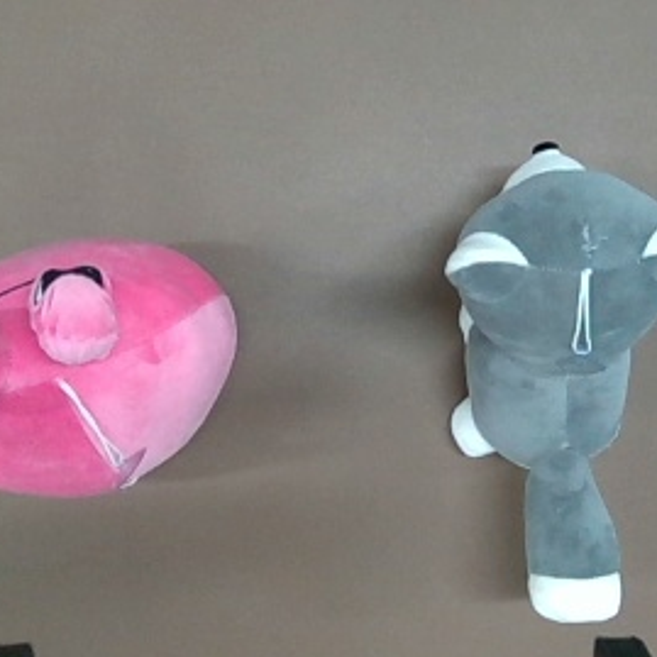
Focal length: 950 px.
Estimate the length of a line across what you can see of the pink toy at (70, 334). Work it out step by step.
Real span ~ 14.2 cm
Edge pixels: (70, 243), (70, 494)
Apparent span = 494 - 243 = 251 px
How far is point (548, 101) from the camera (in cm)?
62.9
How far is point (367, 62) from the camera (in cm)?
62.4
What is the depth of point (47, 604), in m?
0.634
